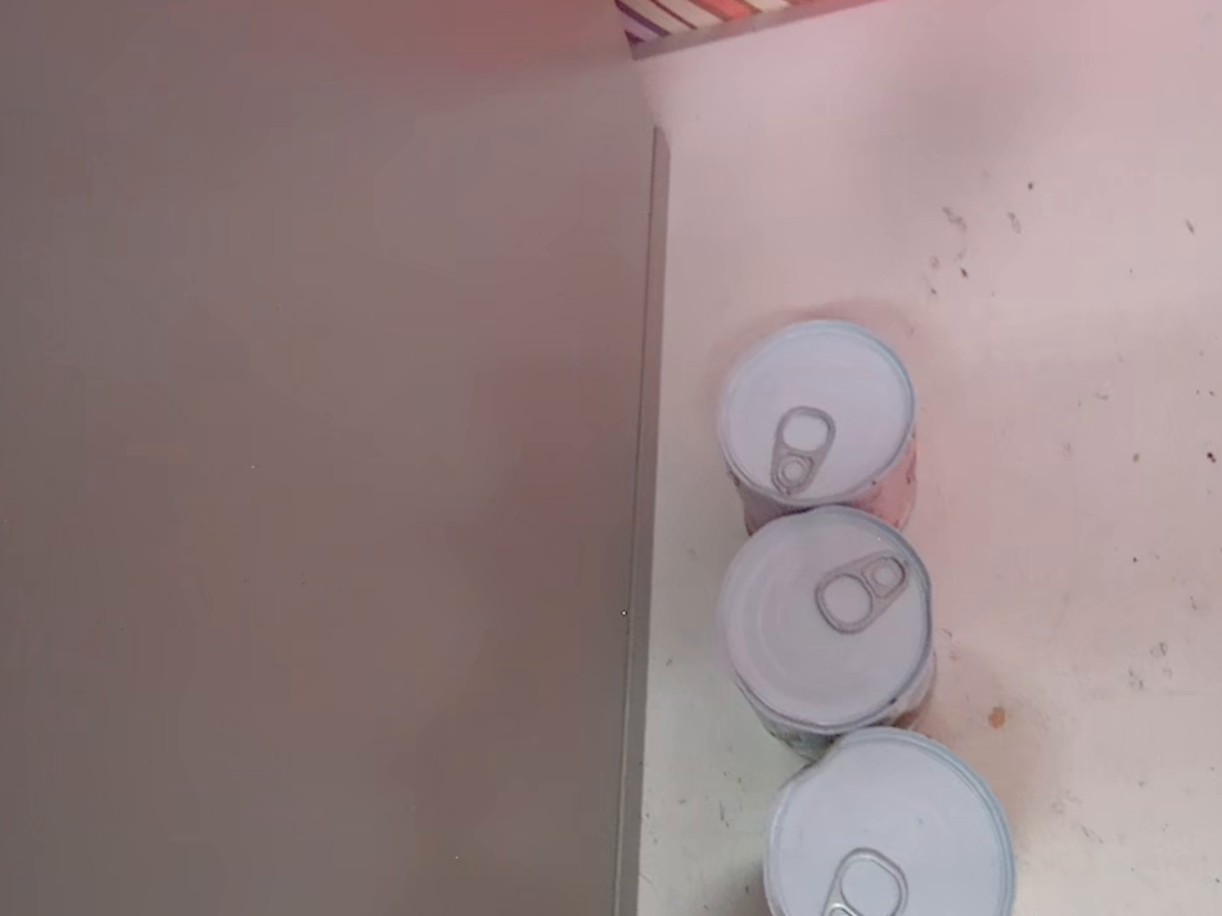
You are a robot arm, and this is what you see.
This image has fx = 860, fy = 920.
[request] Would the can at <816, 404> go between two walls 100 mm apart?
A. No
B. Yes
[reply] B. Yes
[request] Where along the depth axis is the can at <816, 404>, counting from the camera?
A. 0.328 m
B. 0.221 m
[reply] A. 0.328 m
